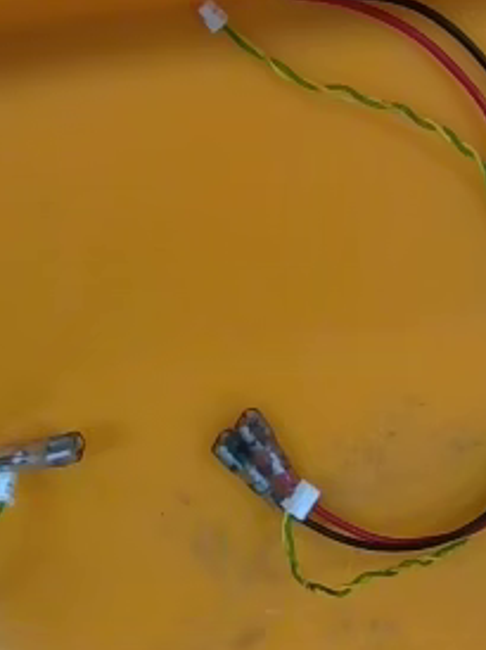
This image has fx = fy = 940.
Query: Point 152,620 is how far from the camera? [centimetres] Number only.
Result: 23.9
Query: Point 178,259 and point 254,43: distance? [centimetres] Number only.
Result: 5.0
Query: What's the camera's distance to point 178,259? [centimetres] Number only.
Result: 21.2
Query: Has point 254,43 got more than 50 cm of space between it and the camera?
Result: No
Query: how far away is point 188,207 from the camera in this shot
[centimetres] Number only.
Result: 20.9
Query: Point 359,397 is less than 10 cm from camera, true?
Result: No
